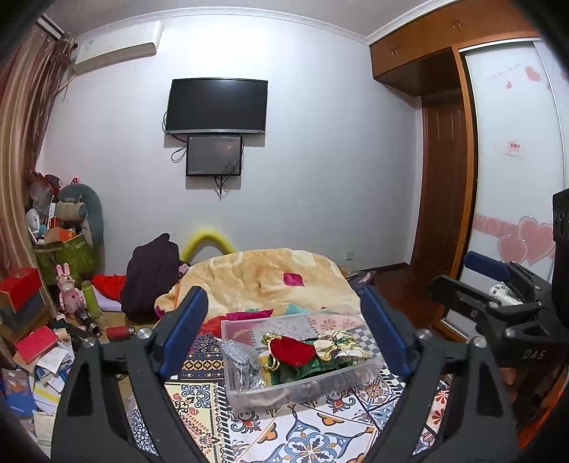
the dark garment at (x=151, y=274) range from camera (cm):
77.7
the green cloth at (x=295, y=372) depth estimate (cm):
26.8
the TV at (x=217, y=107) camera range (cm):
133.3
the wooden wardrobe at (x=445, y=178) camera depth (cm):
172.1
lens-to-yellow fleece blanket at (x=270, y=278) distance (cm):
87.5
